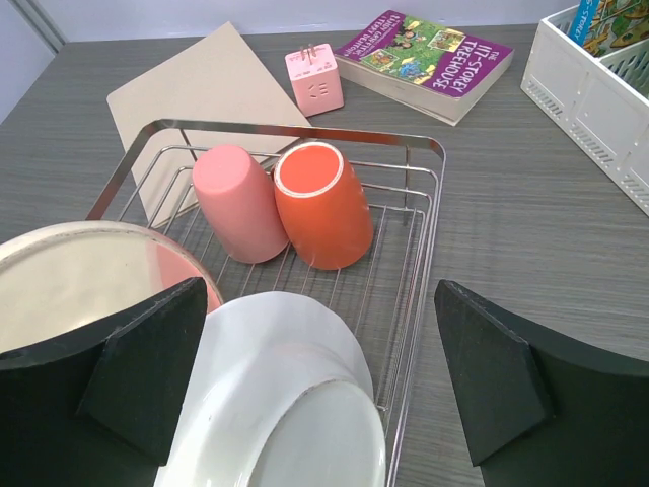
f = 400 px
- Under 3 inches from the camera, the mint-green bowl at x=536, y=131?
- This image doesn't seem to have a mint-green bowl in it.
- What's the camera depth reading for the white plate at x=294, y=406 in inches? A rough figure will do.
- 7 inches.
